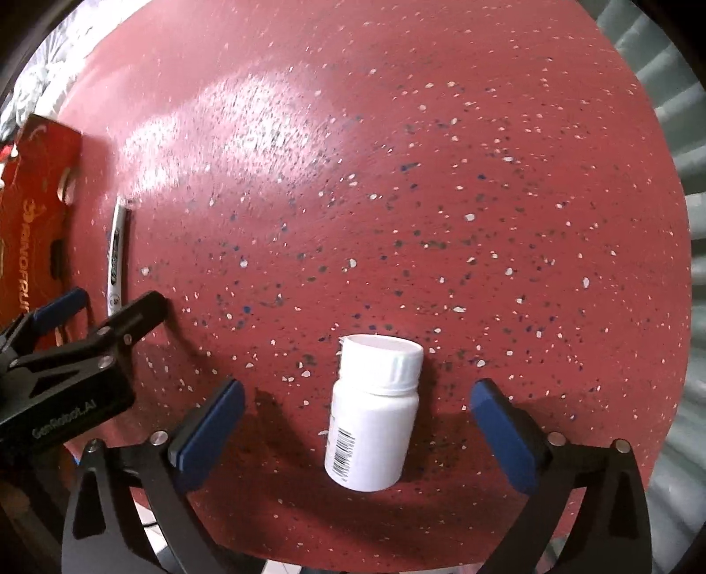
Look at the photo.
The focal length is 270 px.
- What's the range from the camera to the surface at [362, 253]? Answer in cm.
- 10.7 centimetres
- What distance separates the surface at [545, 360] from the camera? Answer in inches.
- 3.9 inches
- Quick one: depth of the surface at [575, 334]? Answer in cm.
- 9.5 centimetres
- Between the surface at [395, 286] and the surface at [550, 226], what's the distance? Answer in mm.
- 76 millimetres
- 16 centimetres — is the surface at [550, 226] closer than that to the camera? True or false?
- True
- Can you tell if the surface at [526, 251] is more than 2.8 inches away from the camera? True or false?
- True
